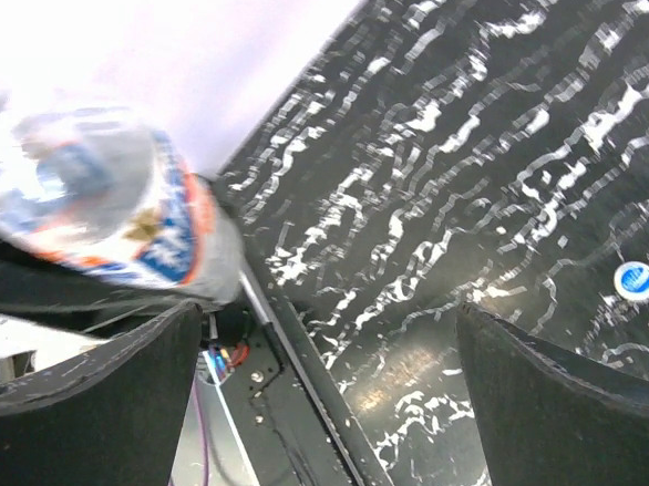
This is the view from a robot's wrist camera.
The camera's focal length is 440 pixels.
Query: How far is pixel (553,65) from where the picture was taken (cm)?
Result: about 46 centimetres
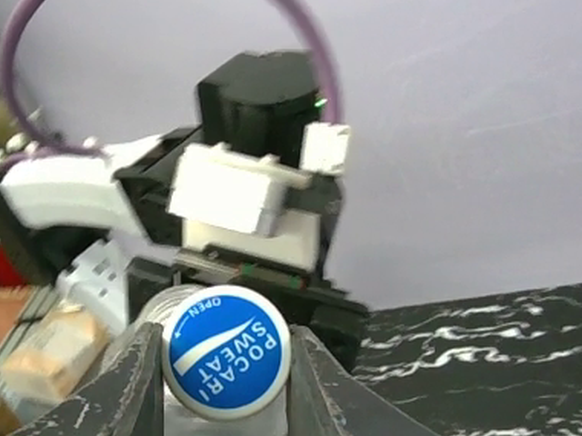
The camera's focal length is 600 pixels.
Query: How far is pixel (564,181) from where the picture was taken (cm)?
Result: about 75 centimetres
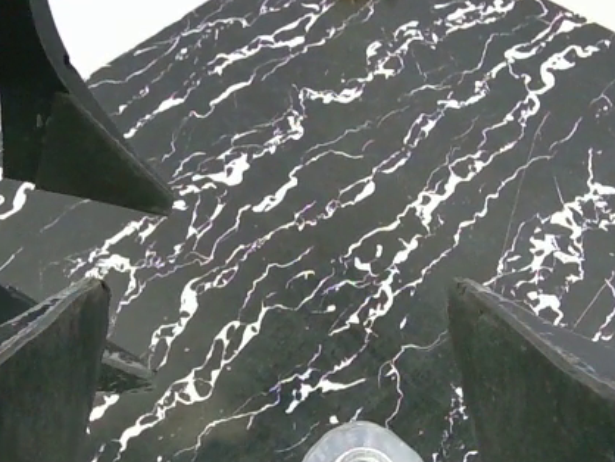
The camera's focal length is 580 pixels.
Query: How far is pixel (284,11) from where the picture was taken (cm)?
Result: about 69 centimetres
